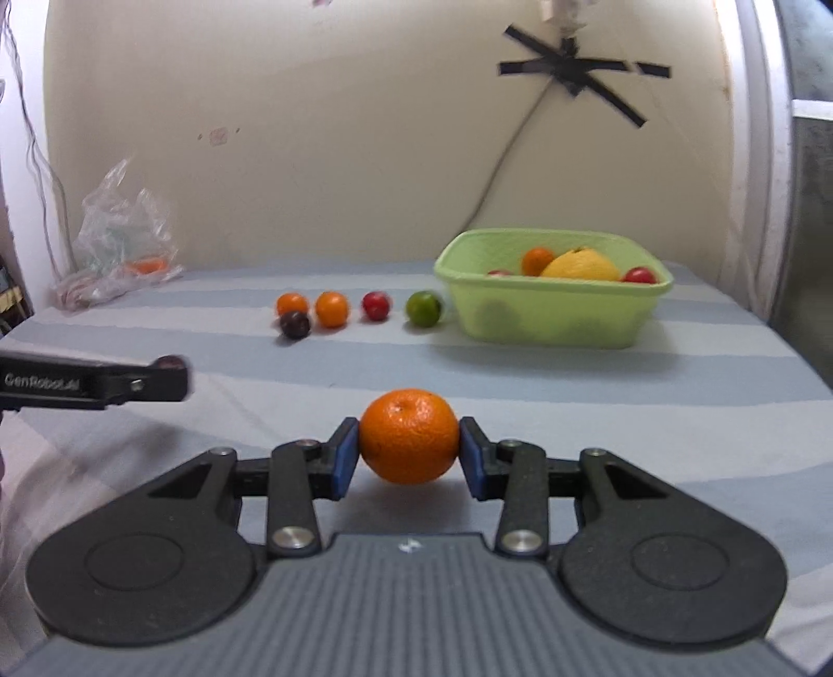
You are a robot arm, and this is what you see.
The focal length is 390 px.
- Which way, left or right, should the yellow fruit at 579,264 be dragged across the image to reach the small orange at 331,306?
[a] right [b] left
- [b]
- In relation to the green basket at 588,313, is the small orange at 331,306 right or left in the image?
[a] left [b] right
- [a]
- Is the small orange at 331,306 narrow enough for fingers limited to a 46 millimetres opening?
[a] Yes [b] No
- [a]
